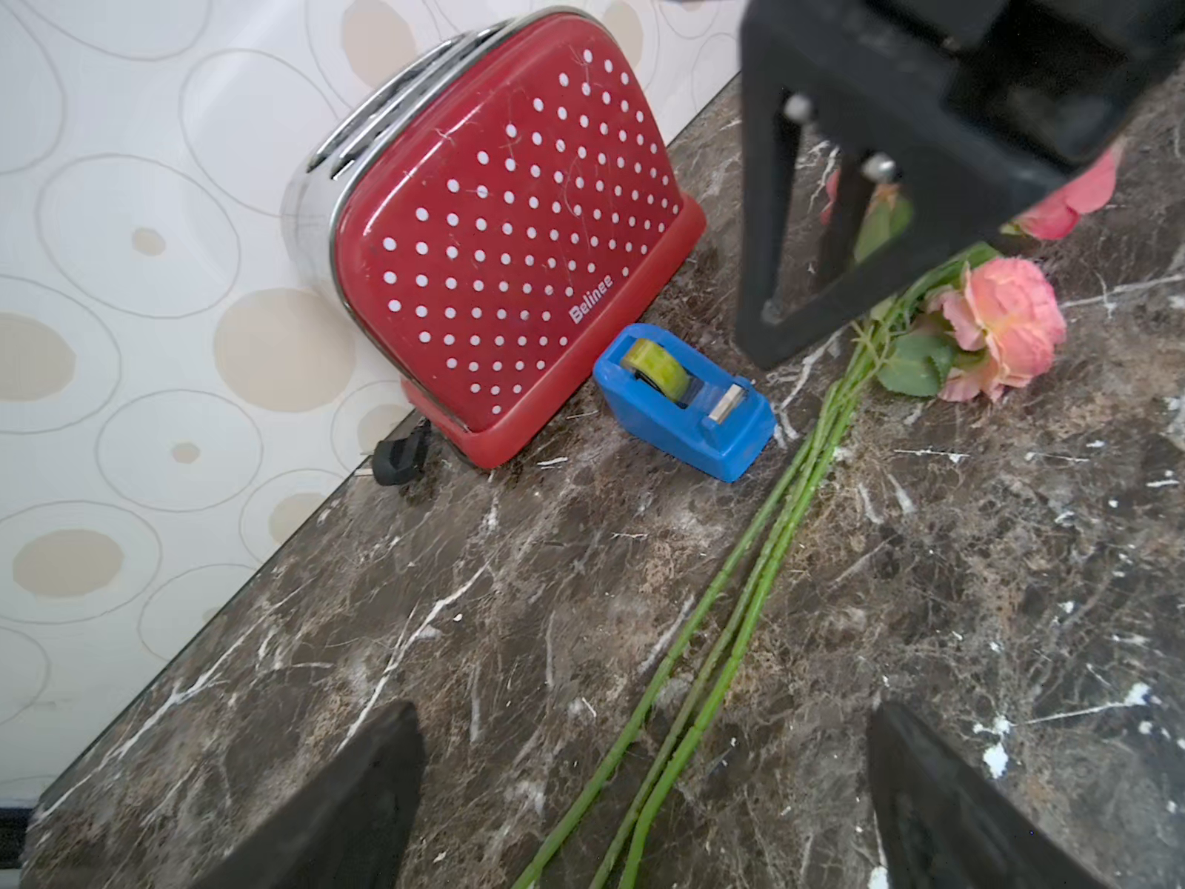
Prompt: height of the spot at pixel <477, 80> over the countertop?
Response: around 0.191 m

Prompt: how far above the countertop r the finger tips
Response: around 0.164 m

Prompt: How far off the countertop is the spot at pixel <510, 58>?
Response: around 0.189 m

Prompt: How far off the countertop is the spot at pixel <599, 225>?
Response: around 0.088 m

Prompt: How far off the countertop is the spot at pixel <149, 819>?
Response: around 0.000 m

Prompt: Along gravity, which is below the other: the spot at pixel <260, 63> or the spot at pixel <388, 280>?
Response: the spot at pixel <388, 280>

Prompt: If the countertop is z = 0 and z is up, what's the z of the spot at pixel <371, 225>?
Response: around 0.177 m

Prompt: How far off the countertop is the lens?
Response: around 0.263 m

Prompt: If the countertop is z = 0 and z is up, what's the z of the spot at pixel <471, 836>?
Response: around 0.000 m

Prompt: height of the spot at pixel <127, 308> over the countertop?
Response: around 0.186 m

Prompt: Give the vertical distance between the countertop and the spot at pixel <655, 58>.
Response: around 0.057 m

